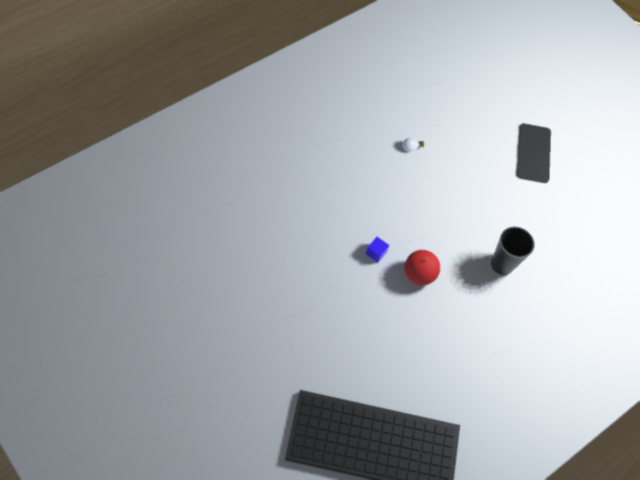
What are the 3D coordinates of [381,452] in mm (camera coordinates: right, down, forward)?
(109, 378, 1489)

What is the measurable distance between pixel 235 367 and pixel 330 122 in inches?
23.38

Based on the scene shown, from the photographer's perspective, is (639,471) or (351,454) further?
(639,471)

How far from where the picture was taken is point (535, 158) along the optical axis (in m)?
1.827

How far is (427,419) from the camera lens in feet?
5.012

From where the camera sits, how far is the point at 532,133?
1.857 m

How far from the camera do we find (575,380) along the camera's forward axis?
1605 mm

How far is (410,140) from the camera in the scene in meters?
1.791

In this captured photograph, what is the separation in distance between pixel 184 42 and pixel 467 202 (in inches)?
52.32

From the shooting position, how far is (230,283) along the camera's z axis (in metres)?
1.630

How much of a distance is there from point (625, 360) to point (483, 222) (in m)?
0.390

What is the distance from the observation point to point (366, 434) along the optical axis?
1501mm

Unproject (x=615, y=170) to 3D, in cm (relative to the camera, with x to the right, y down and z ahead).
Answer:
(65.1, -15.3, 184.3)

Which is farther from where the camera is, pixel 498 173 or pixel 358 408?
pixel 498 173

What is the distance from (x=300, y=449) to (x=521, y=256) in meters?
0.584

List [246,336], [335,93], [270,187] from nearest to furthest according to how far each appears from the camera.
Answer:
[246,336] → [270,187] → [335,93]

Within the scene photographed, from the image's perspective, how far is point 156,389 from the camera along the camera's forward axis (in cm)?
152.0

